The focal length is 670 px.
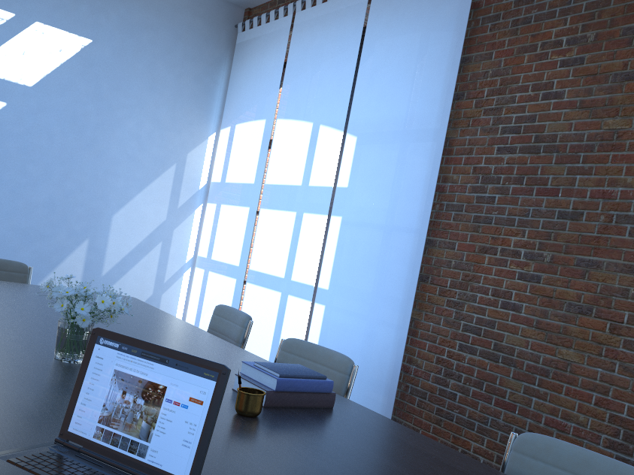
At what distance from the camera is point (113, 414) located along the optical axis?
143 centimetres

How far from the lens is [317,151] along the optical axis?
19.8 feet

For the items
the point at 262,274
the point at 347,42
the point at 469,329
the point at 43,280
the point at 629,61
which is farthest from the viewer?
the point at 43,280

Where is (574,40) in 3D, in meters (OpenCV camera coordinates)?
(1.55, -1.18, 4.04)

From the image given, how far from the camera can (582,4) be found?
13.3 ft

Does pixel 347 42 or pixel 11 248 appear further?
pixel 11 248

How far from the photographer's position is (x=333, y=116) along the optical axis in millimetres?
5932

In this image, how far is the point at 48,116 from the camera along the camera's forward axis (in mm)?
6913

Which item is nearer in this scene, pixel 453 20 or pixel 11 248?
pixel 453 20

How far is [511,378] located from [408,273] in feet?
3.70

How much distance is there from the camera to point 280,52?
6.95 m

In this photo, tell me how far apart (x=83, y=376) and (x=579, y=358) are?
293 cm

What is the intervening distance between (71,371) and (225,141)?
18.6 feet

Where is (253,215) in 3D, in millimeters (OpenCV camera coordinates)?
(-641, -223, 6837)

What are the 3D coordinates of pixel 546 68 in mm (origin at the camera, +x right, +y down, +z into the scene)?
(1430, -1050, 4178)

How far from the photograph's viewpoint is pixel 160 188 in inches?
300

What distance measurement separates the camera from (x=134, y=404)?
1.41 metres

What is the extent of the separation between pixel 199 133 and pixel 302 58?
1830 millimetres

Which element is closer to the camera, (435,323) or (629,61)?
(629,61)

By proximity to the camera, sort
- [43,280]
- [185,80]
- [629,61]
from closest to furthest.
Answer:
[629,61]
[43,280]
[185,80]

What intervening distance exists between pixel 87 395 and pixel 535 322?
9.93 ft

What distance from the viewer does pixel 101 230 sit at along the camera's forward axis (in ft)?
23.9

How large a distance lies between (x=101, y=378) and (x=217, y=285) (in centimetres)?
581
